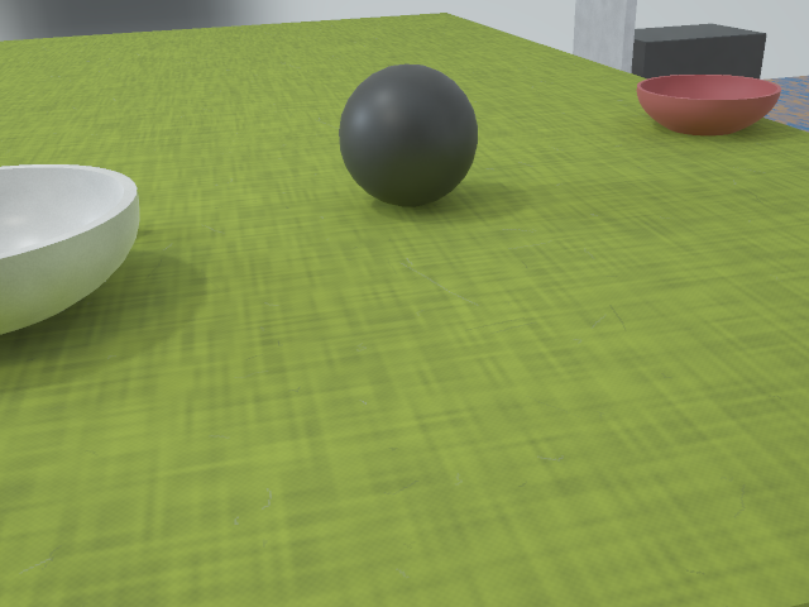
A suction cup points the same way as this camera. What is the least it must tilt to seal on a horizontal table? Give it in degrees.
64
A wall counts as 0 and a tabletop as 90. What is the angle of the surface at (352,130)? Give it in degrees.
14
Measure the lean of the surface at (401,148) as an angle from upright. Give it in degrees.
4
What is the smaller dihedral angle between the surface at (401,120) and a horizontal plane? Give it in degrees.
63
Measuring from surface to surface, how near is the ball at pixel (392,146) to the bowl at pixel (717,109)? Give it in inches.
6.1
